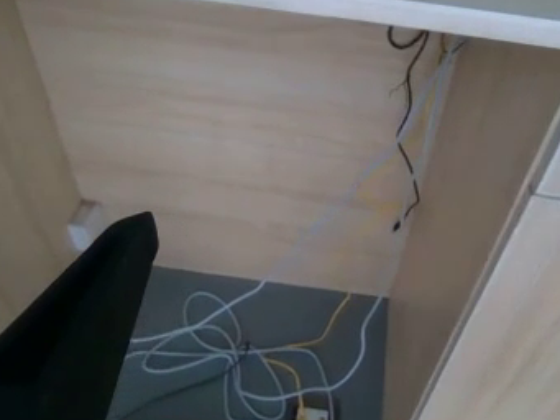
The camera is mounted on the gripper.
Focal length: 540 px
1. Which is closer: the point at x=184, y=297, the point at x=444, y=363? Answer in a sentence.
The point at x=444, y=363 is closer to the camera.
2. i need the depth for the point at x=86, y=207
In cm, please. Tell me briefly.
Depth: 119.3 centimeters.
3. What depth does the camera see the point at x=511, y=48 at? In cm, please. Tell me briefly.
Around 54.5 centimeters.
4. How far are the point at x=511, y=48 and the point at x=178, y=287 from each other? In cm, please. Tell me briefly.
96.0 centimeters
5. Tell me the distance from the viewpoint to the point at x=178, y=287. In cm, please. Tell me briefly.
130.6 centimeters.
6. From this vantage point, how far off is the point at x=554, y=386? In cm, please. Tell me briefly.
Roughly 64.3 centimeters.
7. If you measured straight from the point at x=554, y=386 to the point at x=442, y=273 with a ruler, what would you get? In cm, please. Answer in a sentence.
That's roughly 19.8 centimeters.
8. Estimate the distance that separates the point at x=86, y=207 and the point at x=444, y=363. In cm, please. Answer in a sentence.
It comes to 83.6 centimeters.
